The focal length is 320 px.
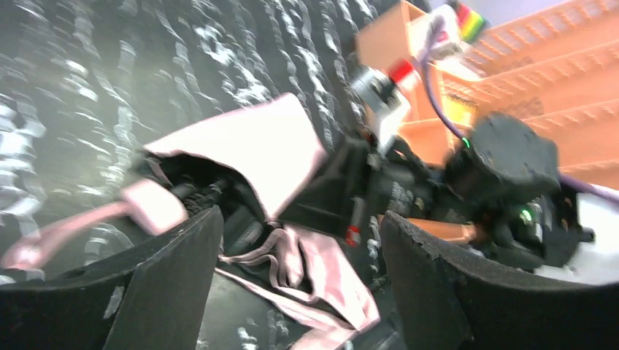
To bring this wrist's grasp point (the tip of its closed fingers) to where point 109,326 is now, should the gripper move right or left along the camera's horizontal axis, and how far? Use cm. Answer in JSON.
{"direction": "left", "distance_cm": 3.9}

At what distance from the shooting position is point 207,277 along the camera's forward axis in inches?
5.19

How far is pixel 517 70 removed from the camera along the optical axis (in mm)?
509

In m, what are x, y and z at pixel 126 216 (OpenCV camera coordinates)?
(-0.137, 0.030, 0.243)

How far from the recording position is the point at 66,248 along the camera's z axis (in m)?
0.218

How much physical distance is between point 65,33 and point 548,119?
2.015 ft

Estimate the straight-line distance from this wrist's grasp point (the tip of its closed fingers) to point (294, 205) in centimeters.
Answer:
12.9

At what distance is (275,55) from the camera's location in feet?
1.218

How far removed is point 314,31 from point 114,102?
273 millimetres

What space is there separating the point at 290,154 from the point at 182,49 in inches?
5.74

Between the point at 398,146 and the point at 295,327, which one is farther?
the point at 295,327

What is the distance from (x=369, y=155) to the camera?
266mm

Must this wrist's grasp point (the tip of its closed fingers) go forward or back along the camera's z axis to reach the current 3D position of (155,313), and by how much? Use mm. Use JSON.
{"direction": "back", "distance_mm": 63}

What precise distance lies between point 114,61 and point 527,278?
0.998 ft

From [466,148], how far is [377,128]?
6.9cm

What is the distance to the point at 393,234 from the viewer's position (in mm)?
131

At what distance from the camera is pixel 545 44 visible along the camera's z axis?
0.513 metres

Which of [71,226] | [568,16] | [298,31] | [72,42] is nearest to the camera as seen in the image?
[71,226]

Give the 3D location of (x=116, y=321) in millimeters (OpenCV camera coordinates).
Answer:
(-41, 31, 68)

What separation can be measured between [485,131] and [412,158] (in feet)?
0.203

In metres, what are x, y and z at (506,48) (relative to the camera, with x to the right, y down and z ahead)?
(0.356, -0.227, 0.547)

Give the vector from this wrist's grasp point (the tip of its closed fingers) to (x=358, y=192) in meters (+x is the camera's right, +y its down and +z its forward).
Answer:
(0.049, -0.006, 0.121)

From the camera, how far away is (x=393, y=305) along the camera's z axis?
42.3 cm

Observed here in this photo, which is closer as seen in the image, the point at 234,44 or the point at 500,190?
the point at 500,190

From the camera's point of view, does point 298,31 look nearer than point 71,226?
No

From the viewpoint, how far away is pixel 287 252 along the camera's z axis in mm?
300

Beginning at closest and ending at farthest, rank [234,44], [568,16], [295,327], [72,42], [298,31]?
[72,42] → [295,327] → [234,44] → [298,31] → [568,16]
